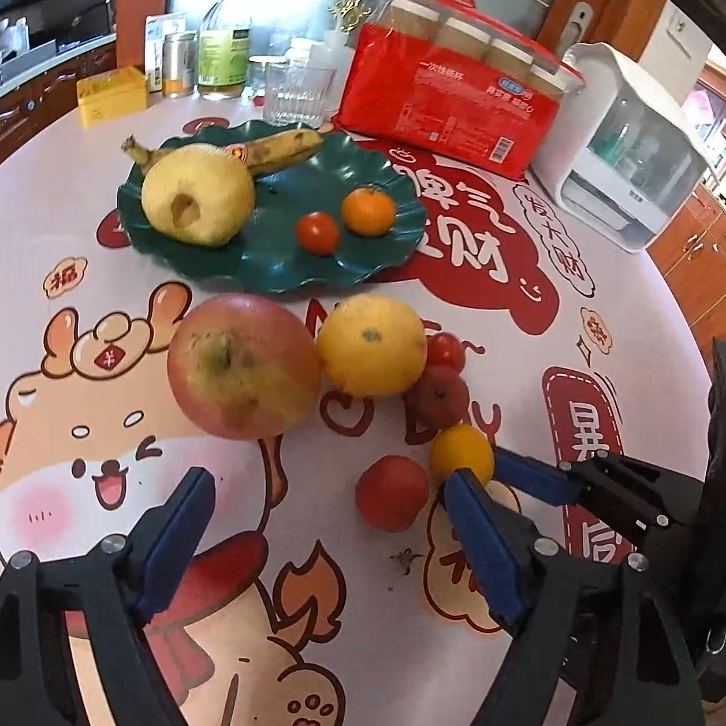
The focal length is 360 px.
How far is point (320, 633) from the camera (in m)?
0.13
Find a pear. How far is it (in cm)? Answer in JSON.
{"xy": [197, 198], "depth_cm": 17.4}
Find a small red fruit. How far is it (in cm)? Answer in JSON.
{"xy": [391, 494], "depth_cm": 14.2}
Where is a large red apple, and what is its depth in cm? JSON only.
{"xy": [244, 367], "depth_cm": 12.8}
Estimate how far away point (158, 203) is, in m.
0.17
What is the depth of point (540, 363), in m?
0.24
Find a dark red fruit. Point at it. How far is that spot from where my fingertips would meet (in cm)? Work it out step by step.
Where the fingertips would meet: at (324, 472), depth ~ 13.1 cm
Dark red fruit: at (436, 395), depth ~ 17.2 cm
Ahead = object depth - fingertip depth = 17.2 - 13.1 = 4.1 cm
Right of the fingertips ~ 5.6 cm
Down from the fingertips ~ -2.7 cm
Total distance = sqrt(ahead**2 + right**2 + down**2) = sqrt(4.1**2 + 5.6**2 + (-2.7)**2) = 7.4 cm
